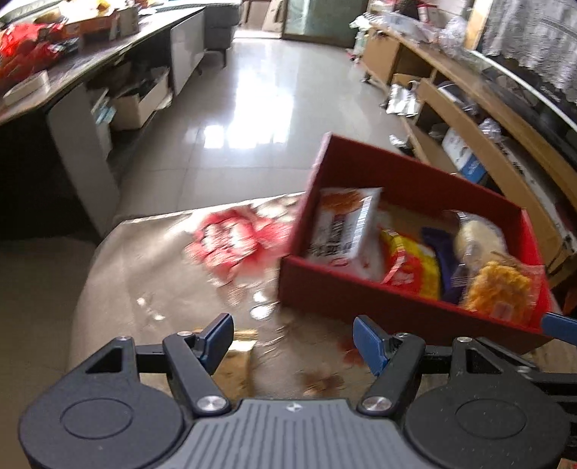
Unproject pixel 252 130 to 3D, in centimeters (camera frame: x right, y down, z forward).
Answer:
(-12.4, -36.2, 93.1)

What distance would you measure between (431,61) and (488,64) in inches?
16.85

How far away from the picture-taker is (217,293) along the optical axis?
241 millimetres

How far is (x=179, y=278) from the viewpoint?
9.65 inches

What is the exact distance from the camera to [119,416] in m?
0.046

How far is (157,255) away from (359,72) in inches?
72.30

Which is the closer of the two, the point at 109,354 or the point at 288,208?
the point at 109,354

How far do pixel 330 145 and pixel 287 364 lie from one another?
0.748 ft

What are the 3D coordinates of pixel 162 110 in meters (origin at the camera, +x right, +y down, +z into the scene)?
(-0.396, -0.395, 0.768)

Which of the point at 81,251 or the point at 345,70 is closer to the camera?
the point at 81,251

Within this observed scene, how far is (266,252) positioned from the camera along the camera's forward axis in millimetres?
274

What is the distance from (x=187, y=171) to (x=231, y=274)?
59.2 cm

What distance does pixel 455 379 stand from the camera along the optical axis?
60 mm

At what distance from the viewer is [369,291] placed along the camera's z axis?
0.620 feet

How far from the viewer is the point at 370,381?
205mm

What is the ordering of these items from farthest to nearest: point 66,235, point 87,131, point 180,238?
point 66,235, point 87,131, point 180,238

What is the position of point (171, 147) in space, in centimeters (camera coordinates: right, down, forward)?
(-37.6, -28.5, 82.4)

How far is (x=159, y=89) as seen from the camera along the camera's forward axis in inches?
28.80

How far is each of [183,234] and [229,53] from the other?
184.2 cm

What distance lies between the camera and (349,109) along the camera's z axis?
115.2 centimetres

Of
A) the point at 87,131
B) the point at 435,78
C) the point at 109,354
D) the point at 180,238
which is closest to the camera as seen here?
the point at 109,354

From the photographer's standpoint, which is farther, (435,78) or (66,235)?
(435,78)

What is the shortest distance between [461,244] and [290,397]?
22.3 cm
